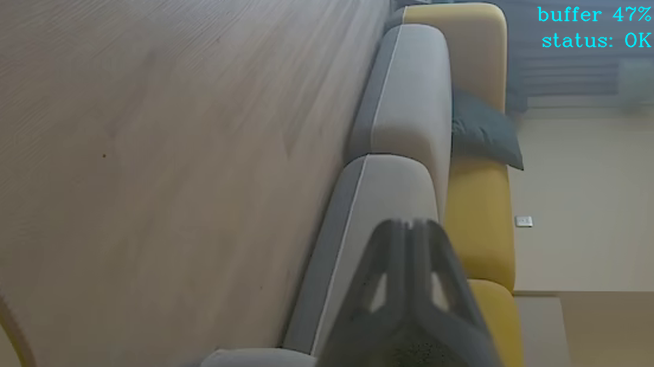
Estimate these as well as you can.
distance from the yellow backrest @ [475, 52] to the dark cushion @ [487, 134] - 0.47m
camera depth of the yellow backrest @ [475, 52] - 2.98m
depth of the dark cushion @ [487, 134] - 2.83m
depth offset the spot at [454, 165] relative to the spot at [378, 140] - 0.68m
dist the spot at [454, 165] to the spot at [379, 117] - 0.76m
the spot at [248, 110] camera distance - 1.31m
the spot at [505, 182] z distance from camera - 2.69m
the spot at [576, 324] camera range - 2.59m
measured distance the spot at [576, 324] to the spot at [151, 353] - 2.21m
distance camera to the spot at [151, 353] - 0.94m
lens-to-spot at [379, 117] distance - 2.14m
